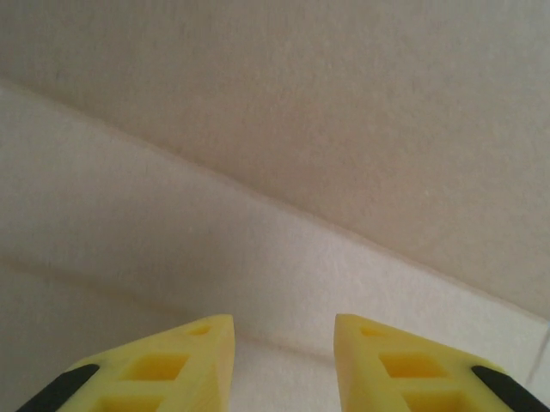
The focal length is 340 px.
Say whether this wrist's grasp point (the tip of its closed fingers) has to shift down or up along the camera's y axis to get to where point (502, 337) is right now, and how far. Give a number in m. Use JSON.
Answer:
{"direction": "down", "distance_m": 0.046}

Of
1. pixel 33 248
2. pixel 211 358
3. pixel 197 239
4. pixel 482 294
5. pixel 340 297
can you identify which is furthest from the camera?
pixel 482 294

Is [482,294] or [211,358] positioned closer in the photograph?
[211,358]

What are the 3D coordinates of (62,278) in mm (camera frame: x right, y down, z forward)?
(-74, 25, 114)

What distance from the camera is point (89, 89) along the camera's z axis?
0.13m

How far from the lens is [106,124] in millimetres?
135

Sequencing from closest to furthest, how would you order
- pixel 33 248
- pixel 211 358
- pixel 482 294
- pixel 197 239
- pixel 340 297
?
pixel 211 358, pixel 33 248, pixel 197 239, pixel 340 297, pixel 482 294

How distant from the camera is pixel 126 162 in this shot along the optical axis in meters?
0.14

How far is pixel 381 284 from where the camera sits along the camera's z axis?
0.18 metres

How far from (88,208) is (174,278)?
1.63 inches

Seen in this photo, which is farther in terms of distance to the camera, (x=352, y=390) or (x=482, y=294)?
(x=482, y=294)

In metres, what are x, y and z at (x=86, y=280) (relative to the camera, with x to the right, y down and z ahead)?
(-0.068, 0.026, 0.117)

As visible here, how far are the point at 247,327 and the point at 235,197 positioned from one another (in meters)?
0.06

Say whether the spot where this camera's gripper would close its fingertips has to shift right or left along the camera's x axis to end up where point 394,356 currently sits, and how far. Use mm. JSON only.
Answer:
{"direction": "right", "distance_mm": 23}

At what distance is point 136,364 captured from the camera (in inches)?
2.63

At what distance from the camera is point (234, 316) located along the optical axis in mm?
139

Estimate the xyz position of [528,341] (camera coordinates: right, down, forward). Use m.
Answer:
(0.162, 0.088, 0.217)

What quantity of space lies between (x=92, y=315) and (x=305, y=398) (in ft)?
0.30

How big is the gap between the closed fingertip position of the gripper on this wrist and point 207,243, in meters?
0.06

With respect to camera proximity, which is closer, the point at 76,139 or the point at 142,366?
the point at 142,366

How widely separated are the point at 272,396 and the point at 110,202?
0.10 m

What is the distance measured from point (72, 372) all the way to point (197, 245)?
0.08 metres

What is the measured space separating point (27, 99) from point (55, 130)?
0.01 meters

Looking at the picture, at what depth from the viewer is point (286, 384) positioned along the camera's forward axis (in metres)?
0.14

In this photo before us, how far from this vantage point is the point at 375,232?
0.17m

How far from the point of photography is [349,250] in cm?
17.5

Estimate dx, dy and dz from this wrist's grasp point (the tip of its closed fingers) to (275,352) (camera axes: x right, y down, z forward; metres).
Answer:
(-0.003, 0.027, 0.050)
